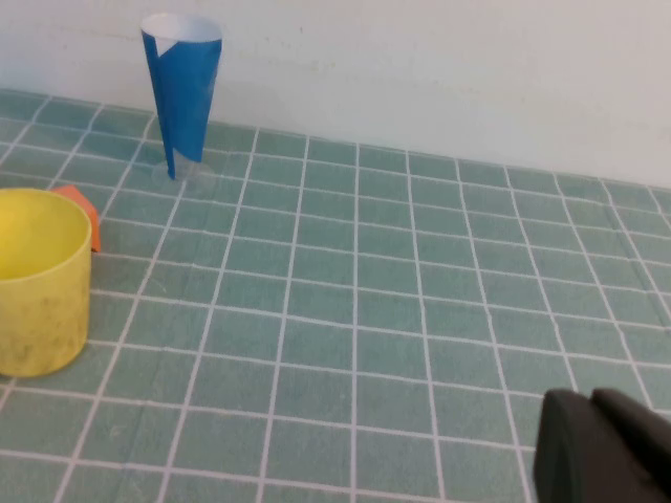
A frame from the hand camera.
Let me know the depth of the spot at pixel (586, 106).
Answer: 0.607 meters
If I'm looking through this camera, how far away is the spot at pixel (620, 286)?
Answer: 0.523 meters
What distance separates the spot at pixel (56, 141) from the camera?
Answer: 0.545 meters
Give me the depth of the spot at pixel (553, 455).
Answer: 0.104 meters
How far away does the spot at pixel (277, 85) sit from the point where this was shot?
Answer: 0.599 meters
What's the distance to the spot at pixel (521, 301) from the camera position?
Answer: 0.490 meters
Range to the spot at pixel (353, 131)?
Answer: 0.629 meters
Length of the straight line joining the spot at pixel (56, 141) and the spot at pixel (521, 301)?
Answer: 0.408 meters
